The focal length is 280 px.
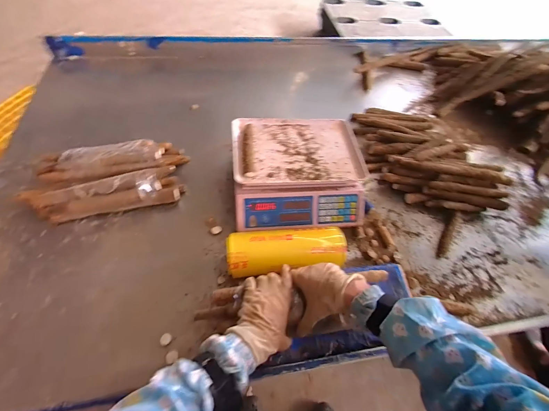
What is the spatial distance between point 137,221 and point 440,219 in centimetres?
84.9

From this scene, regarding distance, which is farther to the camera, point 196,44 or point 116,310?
point 196,44

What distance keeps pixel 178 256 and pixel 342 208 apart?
43.9 centimetres

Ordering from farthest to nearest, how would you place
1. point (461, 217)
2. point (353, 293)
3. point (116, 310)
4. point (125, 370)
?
point (461, 217) > point (116, 310) > point (125, 370) > point (353, 293)

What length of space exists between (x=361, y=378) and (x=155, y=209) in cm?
118.4

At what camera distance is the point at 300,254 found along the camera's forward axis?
608mm

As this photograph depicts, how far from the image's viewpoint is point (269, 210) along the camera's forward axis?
704mm

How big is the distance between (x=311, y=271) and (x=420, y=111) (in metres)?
1.012

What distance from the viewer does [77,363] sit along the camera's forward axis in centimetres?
54.1

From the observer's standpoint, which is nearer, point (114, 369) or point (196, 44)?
point (114, 369)

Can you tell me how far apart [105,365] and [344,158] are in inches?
28.57

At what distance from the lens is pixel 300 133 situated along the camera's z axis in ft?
2.625

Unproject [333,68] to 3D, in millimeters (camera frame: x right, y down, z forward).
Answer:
(268, -623, 1266)

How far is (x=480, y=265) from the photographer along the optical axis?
2.492 ft

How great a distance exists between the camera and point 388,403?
3.929 feet

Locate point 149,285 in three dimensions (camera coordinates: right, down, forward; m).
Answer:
(-0.286, 0.183, 0.634)

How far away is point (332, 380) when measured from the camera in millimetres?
1346

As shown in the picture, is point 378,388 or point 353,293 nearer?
point 353,293

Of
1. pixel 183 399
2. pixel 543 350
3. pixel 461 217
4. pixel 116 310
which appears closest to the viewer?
pixel 183 399

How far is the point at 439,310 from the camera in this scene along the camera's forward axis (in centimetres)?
38.6

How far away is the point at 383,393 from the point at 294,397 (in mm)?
385

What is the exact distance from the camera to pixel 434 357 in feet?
1.113

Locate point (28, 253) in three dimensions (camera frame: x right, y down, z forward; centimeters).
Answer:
(-57.5, 11.2, 65.0)
